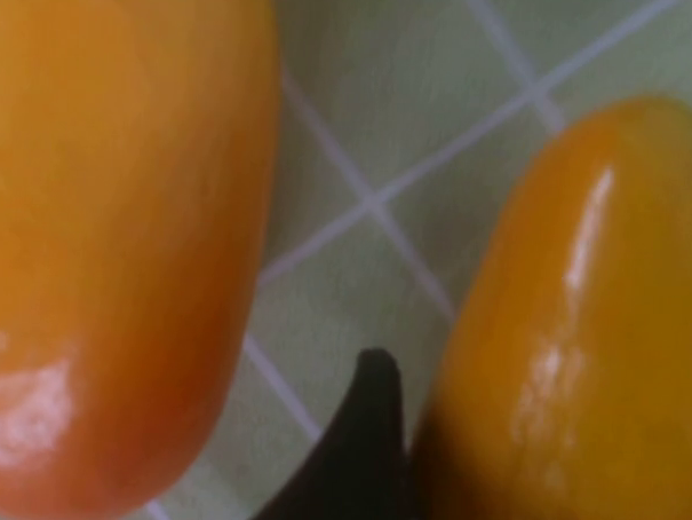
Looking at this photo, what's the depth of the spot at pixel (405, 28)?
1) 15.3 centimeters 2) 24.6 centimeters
1)

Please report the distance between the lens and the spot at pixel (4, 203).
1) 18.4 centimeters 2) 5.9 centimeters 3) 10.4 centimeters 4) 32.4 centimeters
3)

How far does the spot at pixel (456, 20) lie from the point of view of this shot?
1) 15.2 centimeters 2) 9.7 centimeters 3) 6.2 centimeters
1)

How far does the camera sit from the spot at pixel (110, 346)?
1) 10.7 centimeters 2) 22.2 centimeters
1)

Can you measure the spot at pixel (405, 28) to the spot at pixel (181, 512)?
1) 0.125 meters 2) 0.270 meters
1)

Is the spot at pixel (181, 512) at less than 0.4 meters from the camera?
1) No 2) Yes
2)

